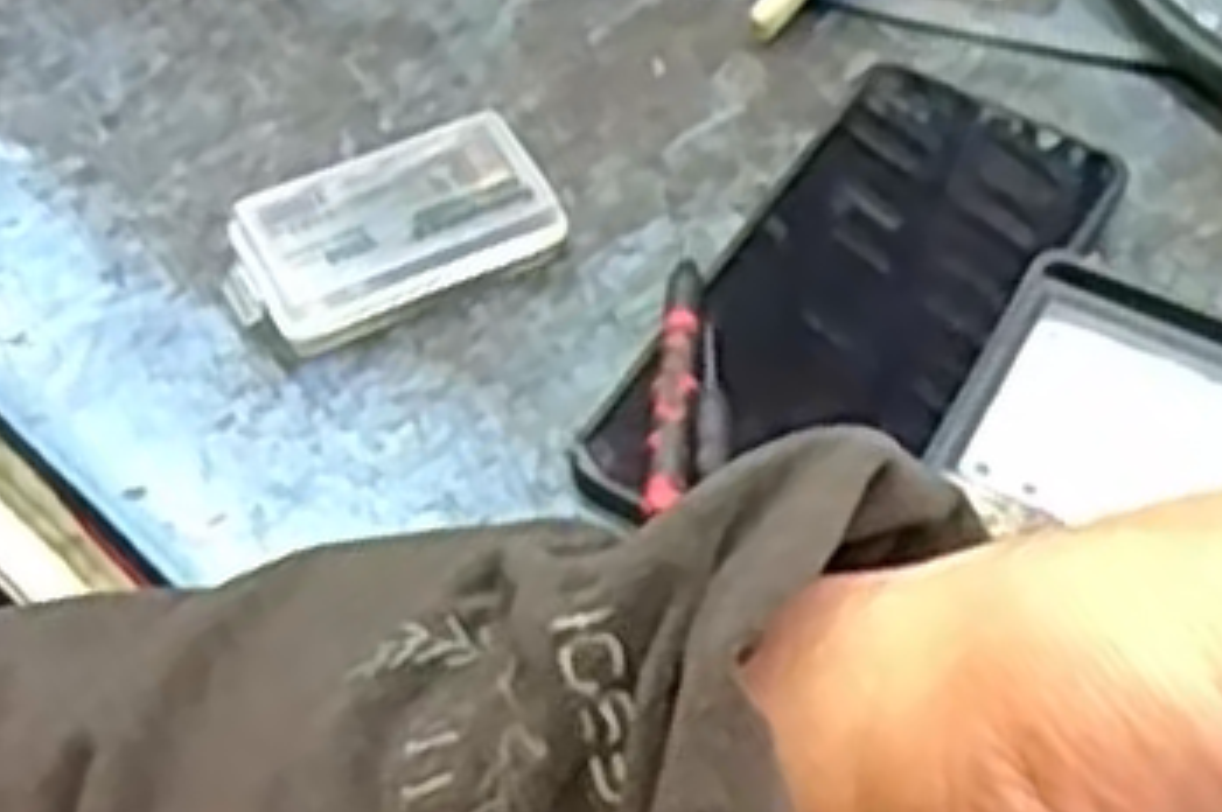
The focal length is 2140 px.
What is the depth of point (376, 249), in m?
0.55
